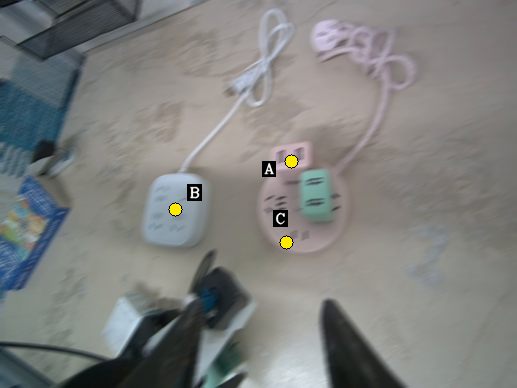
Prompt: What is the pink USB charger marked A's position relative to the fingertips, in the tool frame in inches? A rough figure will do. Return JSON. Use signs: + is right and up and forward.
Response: {"right_in": 1, "up_in": 1, "forward_in": 5}

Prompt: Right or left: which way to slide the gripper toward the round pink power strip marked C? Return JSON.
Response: {"value": "right"}

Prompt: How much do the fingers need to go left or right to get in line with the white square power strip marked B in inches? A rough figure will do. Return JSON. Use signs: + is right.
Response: {"right_in": -5}

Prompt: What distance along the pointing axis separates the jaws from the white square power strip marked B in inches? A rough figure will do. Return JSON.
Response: {"value_in": 8}

